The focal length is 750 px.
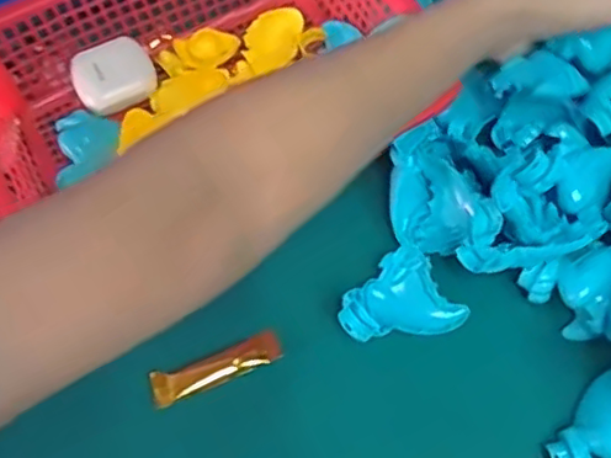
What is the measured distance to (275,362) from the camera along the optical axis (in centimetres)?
44.1

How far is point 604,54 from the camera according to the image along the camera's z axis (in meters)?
0.471

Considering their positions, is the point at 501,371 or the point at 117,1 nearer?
the point at 501,371

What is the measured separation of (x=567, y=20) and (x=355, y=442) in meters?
0.276

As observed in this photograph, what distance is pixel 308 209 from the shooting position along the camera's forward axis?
34.5cm

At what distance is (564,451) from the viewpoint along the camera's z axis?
39.4cm

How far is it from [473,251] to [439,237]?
47mm

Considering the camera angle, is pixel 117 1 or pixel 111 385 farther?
pixel 117 1

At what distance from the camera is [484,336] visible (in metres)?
0.446

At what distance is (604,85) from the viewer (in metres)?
0.465

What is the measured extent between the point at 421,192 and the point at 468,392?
0.125 meters

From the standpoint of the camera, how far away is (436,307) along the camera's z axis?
1.461ft

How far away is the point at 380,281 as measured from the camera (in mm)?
446

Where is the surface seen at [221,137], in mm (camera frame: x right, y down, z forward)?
(-34, -37, 300)

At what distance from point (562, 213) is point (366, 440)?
0.178 m

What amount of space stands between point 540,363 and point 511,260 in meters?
0.073

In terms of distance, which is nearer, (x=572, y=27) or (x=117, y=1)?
(x=572, y=27)

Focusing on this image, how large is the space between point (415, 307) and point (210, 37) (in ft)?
0.810

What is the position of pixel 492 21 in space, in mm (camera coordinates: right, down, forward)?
(99, -110, 393)

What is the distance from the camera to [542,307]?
0.439 m

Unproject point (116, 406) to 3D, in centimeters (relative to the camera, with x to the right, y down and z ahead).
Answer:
(-10.8, 10.1, 42.8)
